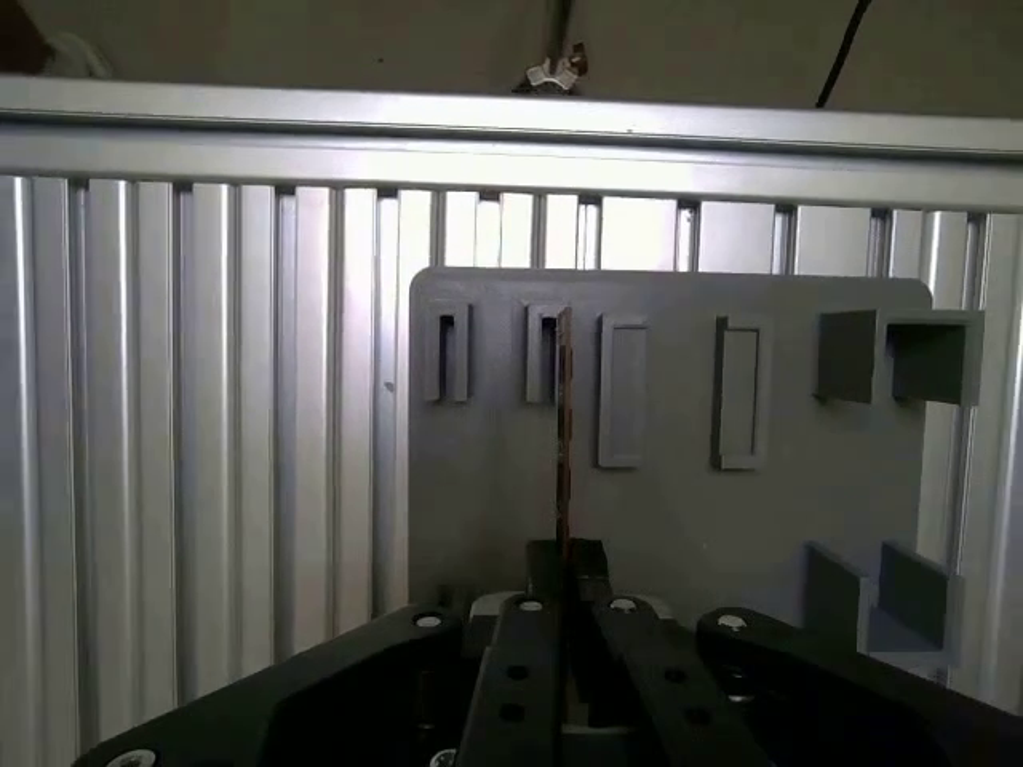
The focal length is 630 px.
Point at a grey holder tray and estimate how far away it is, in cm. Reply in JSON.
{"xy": [732, 443], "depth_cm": 24.3}
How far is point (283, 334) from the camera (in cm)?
25.1
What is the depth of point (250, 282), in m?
0.248
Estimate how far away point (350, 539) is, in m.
0.256
